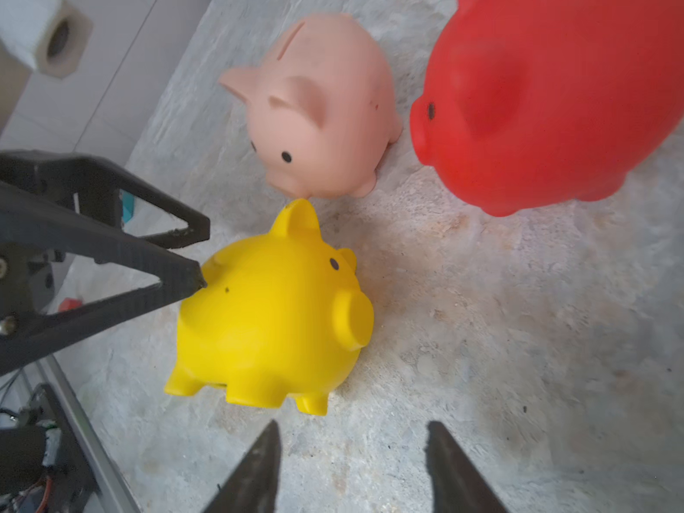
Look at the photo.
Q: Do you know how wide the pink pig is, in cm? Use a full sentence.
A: The estimated width of the pink pig is 10.9 centimeters.
